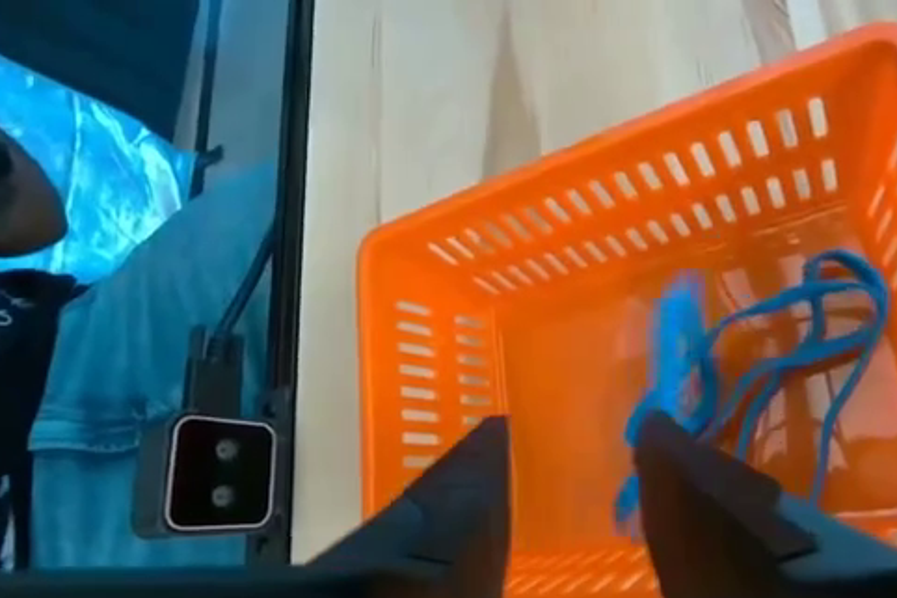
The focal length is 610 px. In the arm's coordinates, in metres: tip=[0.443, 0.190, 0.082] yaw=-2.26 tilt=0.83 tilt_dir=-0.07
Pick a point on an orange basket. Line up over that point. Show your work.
Orange basket: at (477, 282)
Going straight down, the gripper lands at: (709, 467)
Offset right in the image ≈ -0.069 m
Offset up in the image ≈ 0.064 m
Image right, in the arm's axes = (cos(yaw), sin(yaw)) = (cos(-2.26), sin(-2.26)) = (-0.636, -0.772)
Image up, in the arm's axes = (-sin(yaw), cos(yaw)) = (0.772, -0.636)
Move = offset right · image right + offset up · image up = -0.069 · (-0.636, -0.772) + 0.064 · (0.772, -0.636) = (0.093, 0.013) m
Goal = tip + move = (0.443, 0.190) + (0.093, 0.013) = (0.536, 0.203) m
Distance to move = √(0.093² + 0.013²) = 0.094 m
Lined up to begin with (within 0.02 m)? 0.094 ≥ 0.02, so no
